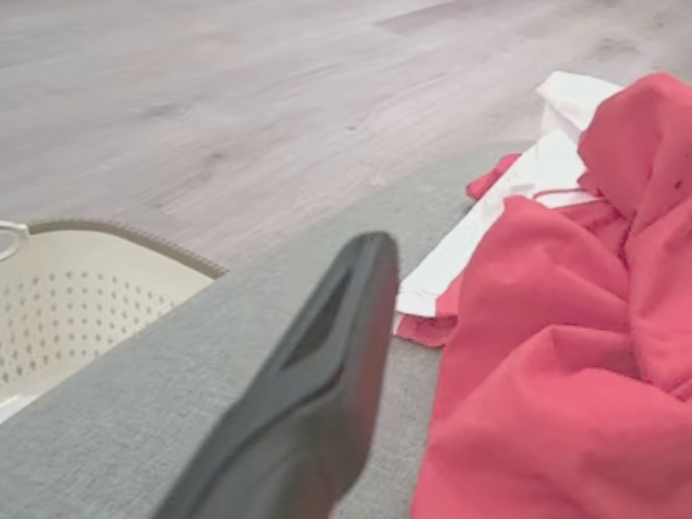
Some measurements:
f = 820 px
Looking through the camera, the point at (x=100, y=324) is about 81.3 centimetres away.
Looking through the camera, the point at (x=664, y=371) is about 24.6 centimetres away.
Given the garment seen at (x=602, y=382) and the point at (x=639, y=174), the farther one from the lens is the point at (x=639, y=174).
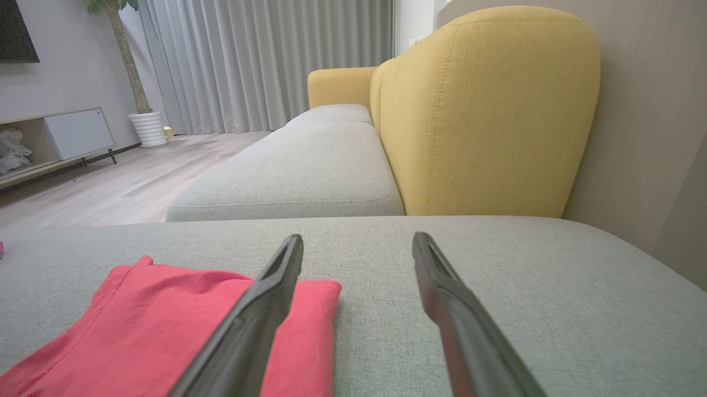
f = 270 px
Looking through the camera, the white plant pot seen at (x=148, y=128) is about 292.8 centimetres away.
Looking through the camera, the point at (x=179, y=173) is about 202.4 centimetres away.
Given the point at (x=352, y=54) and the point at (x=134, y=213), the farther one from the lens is the point at (x=352, y=54).
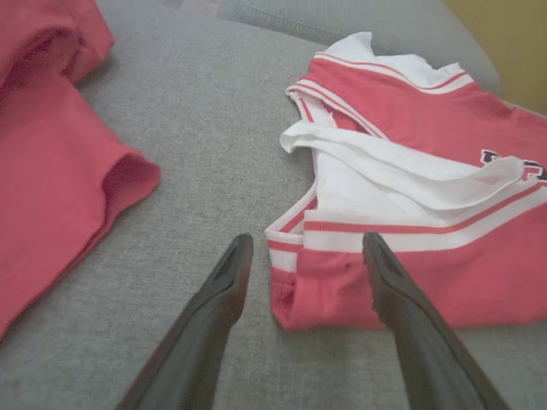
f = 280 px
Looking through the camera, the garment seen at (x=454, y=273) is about 12.3 centimetres away.
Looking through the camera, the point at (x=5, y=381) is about 9.2 centimetres away.
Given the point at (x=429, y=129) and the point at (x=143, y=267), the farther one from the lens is the point at (x=429, y=129).
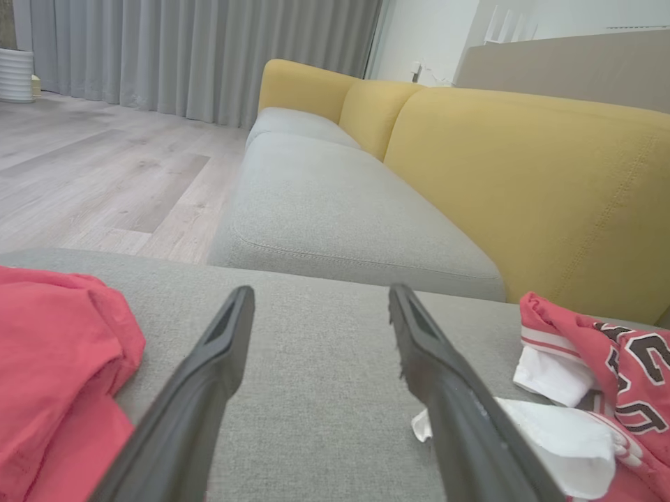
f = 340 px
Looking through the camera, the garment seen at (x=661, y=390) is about 24.4 centimetres away.
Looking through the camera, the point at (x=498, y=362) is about 32.4 centimetres away.
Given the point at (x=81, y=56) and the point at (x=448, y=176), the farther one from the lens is the point at (x=81, y=56).
